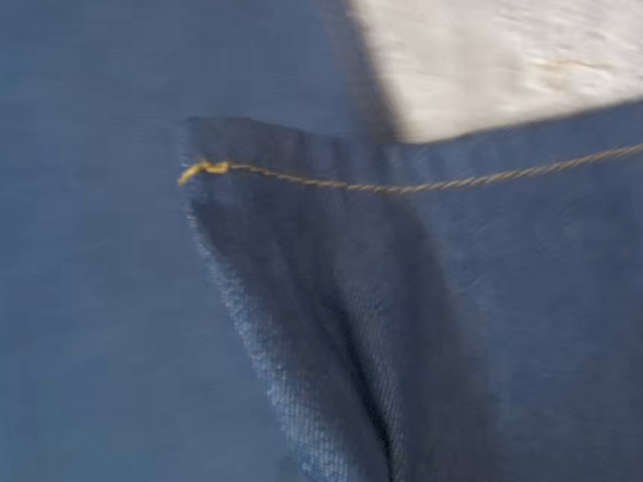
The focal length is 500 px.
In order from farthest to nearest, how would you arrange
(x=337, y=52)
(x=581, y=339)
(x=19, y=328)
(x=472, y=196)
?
(x=19, y=328) → (x=337, y=52) → (x=472, y=196) → (x=581, y=339)

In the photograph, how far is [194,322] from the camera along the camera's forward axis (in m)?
0.164

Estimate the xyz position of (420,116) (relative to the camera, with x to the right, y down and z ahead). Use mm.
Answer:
(32, -37, 159)

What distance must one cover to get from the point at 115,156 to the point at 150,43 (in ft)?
0.135

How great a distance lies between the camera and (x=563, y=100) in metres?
0.145

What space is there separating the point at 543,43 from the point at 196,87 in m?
0.116

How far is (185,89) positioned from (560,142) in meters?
0.127

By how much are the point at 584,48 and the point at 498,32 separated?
0.088 ft

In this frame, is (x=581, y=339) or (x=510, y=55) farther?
(x=510, y=55)

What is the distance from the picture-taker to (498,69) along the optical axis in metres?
0.154

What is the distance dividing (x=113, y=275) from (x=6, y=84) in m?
0.093

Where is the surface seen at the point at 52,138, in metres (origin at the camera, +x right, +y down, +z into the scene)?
(-0.098, -0.035, 0.201)

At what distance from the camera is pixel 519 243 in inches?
5.31

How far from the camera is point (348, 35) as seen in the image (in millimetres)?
172

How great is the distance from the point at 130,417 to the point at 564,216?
146 mm

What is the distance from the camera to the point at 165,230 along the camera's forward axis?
0.175 meters

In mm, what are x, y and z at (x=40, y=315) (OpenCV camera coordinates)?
(-97, 25, 189)

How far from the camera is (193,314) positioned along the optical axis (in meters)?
0.164

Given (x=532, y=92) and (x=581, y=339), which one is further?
(x=532, y=92)

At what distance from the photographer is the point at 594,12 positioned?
14.7 cm

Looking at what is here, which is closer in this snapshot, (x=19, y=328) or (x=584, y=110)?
(x=584, y=110)

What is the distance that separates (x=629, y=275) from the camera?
0.405 feet

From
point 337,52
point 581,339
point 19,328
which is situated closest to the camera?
point 581,339
